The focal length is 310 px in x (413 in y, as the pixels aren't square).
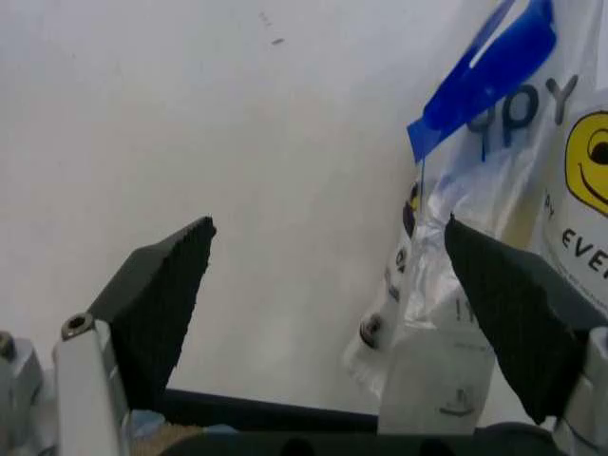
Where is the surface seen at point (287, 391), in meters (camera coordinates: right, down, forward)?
(-0.020, 0.162, 0.412)

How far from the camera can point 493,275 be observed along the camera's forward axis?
10.0 cm

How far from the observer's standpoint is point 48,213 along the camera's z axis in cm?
33.5

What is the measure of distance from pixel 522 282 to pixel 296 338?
33.3 centimetres

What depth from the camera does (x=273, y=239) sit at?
37.3 centimetres

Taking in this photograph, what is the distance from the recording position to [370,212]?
36.7 cm

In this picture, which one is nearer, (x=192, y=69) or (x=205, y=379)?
(x=192, y=69)

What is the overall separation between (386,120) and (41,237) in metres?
0.397

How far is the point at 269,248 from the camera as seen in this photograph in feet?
1.233

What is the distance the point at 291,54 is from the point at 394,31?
0.353ft

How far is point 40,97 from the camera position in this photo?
300 mm

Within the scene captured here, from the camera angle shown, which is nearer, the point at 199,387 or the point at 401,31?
the point at 401,31

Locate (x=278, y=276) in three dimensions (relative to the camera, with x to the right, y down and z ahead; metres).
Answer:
(-0.029, 0.044, 0.384)

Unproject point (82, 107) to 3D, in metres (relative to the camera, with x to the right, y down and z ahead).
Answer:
(-0.221, -0.092, 0.307)

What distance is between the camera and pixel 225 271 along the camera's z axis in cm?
38.0

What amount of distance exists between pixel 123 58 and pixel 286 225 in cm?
21.0

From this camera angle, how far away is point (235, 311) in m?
0.394

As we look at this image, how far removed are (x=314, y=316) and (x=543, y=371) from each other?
12.71 inches

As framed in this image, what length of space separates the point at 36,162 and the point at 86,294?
0.400 feet

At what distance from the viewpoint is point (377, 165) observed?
355mm
